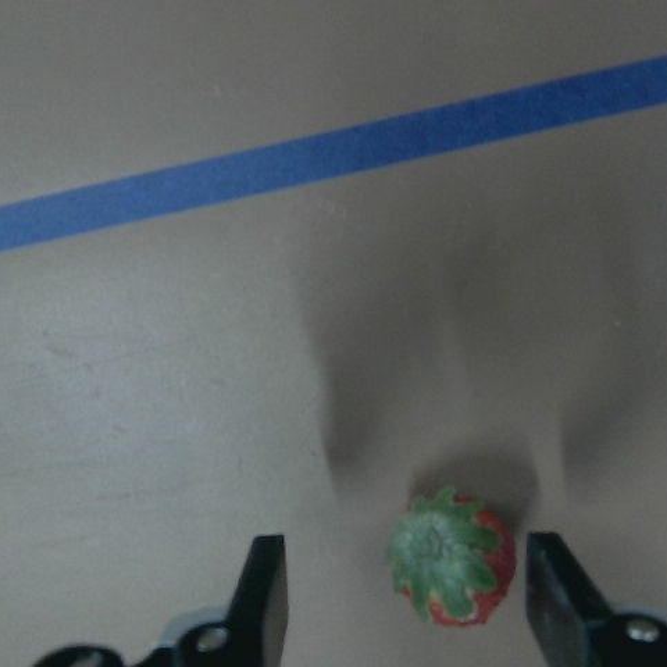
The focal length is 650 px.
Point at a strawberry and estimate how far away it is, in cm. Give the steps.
Position in the image: (452, 549)
Edges: (398, 522), (503, 597)
Span in pixels = √((503 − 398)² + (597 − 522)²) = 129 px
Physical span ≈ 3.1 cm
Depth = focal length × physical span / span in pixels = 650 × 3.1 / 129 = 15.6 cm
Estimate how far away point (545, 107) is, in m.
0.14
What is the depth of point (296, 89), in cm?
14.1
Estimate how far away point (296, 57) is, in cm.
13.9
